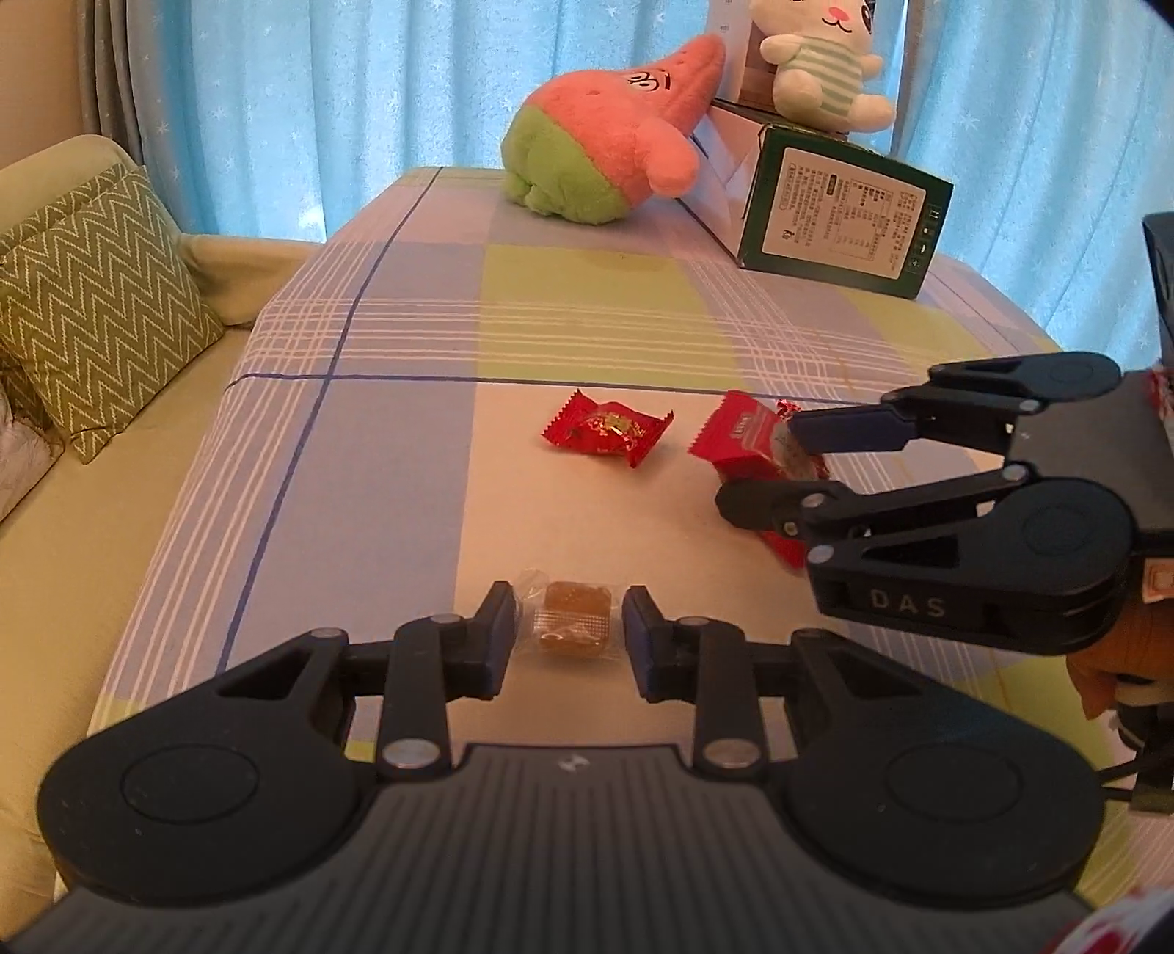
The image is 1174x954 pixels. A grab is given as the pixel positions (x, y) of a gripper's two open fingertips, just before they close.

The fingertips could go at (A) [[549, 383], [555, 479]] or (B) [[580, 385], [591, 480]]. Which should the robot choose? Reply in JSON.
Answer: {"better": "B", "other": "slips"}

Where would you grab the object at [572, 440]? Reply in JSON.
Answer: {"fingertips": [[593, 484], [621, 397]]}

